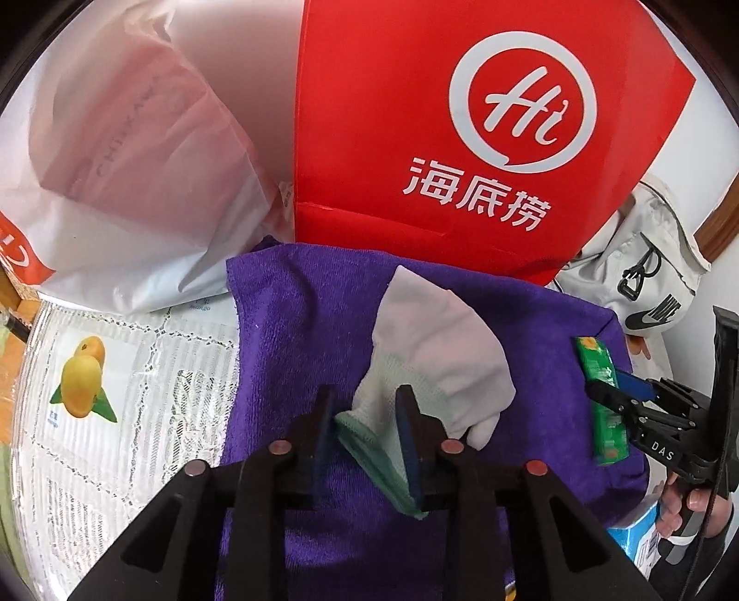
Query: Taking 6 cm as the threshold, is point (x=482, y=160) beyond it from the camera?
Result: Yes.
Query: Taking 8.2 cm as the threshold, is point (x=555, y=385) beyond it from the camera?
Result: Yes.
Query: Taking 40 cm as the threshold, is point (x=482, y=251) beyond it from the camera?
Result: No.
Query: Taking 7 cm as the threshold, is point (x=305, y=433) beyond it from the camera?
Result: Yes.
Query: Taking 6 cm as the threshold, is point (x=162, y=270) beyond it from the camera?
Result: Yes.
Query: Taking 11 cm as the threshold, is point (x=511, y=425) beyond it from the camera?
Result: Yes.
